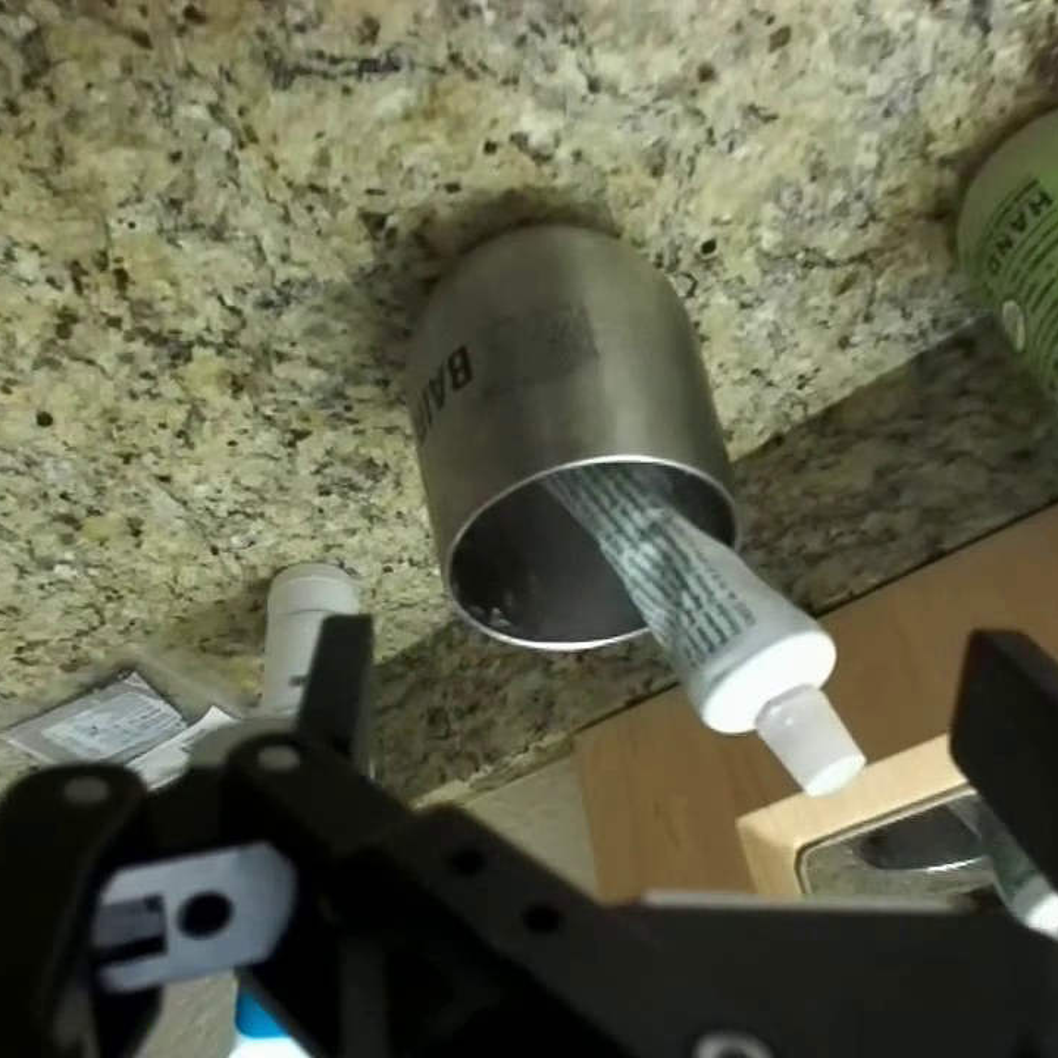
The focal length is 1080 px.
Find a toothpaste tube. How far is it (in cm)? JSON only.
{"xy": [711, 617], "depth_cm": 26.6}
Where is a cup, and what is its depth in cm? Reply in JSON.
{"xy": [565, 369], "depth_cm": 27.9}
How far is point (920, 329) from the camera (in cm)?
37.5
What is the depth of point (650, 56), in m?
0.289
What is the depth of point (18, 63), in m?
0.275
